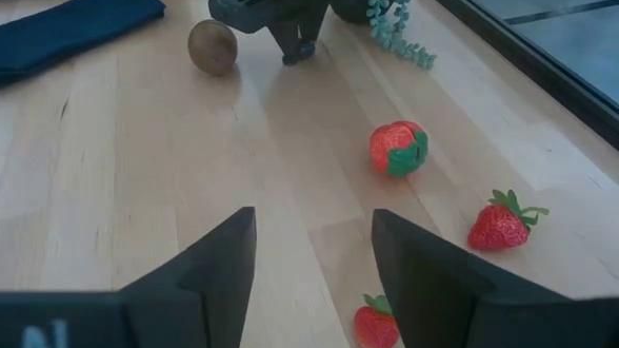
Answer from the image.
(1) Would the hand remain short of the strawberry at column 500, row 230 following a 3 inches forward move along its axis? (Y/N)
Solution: Y
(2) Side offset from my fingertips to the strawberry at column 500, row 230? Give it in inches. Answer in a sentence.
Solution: The sideways correction needed to align the end effector with the strawberry at column 500, row 230 is 5.3 inches to the right.
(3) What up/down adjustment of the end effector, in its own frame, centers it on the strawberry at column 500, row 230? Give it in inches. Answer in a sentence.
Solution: The TCP, moving up or down in the gripper's frame to center on the strawberry at column 500, row 230, needs to go 2.2 inches down.
